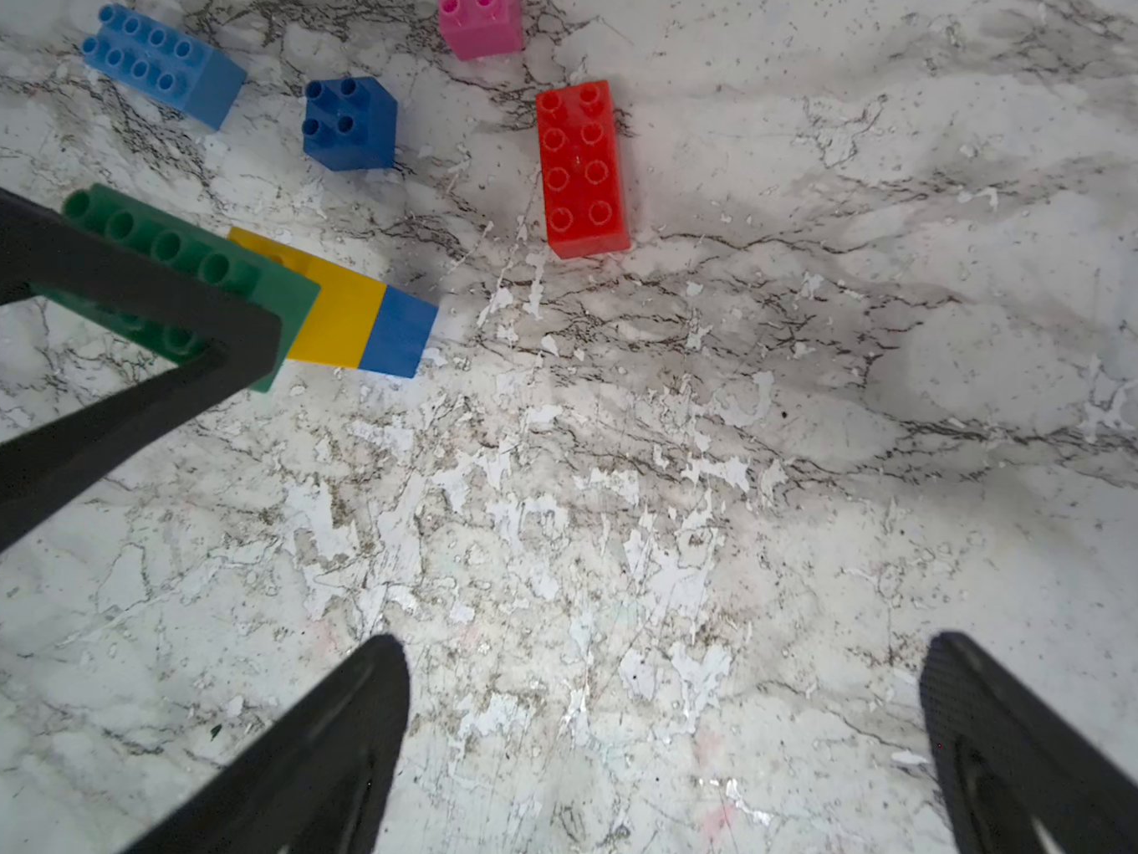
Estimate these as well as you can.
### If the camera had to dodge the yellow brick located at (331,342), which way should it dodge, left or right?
right

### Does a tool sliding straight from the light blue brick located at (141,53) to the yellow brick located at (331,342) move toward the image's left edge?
no

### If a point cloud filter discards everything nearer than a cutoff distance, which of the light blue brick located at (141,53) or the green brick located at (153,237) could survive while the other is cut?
the light blue brick

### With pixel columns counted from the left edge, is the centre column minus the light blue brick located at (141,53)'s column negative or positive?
positive

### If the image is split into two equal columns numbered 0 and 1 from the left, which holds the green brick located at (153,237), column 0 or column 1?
column 0

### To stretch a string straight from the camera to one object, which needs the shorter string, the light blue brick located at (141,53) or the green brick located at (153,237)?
the green brick

